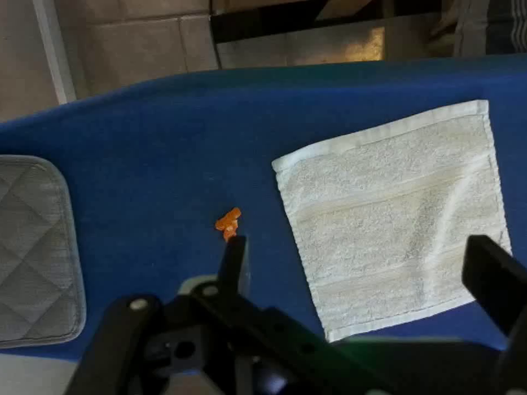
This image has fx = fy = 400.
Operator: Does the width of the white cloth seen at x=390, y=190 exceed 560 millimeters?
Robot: no
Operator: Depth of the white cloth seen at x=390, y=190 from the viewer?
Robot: 17.1 inches
